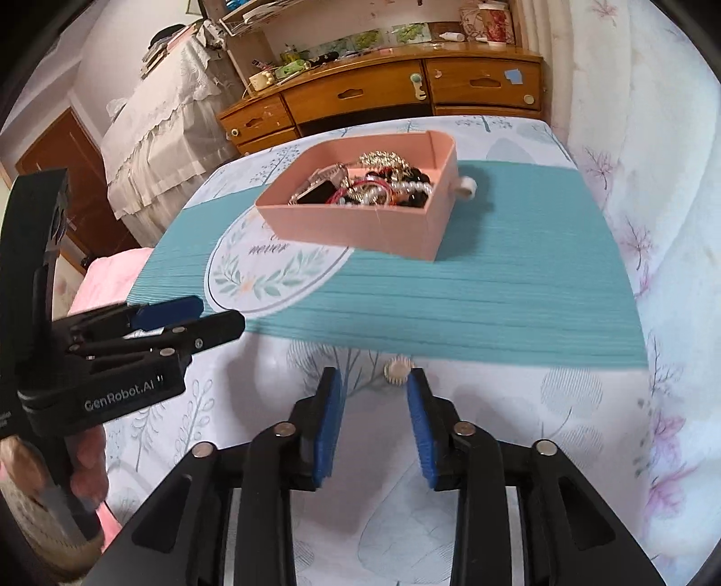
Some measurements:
| depth reading for the small round pearly earring at (398, 371) (mm) | 166 |
| the point at (447, 354) z distance from camera (mm) | 167 |
| the open pink jewelry box at (352, 223) distance from lens (mm) | 207 |
| the point at (353, 176) z-depth (mm) | 299 |
| camera-nearest of the point at (213, 329) and the point at (472, 132) | point at (213, 329) |
| deeper object, the point at (330, 353) vs the point at (314, 506) | point at (330, 353) |
| distance camera to the point at (391, 102) (mm) | 692 |
